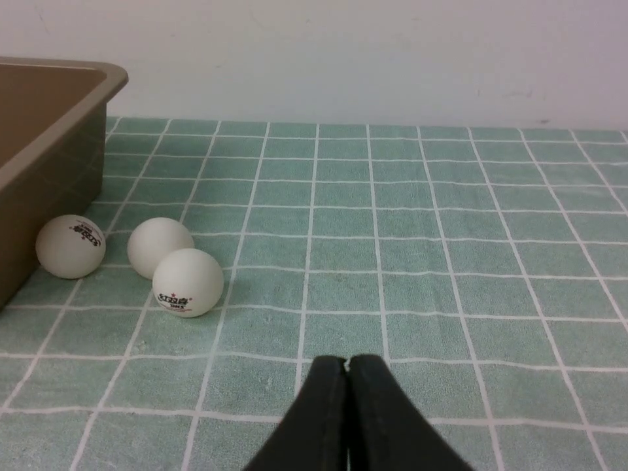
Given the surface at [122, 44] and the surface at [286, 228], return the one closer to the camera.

the surface at [286, 228]

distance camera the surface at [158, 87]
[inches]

about 22.9 inches

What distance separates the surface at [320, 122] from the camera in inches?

about 23.4 inches

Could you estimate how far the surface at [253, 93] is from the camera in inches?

about 22.9 inches

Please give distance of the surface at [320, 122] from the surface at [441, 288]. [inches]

about 10.7 inches

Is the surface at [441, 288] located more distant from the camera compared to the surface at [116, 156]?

no

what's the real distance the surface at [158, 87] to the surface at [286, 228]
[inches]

about 9.4 inches

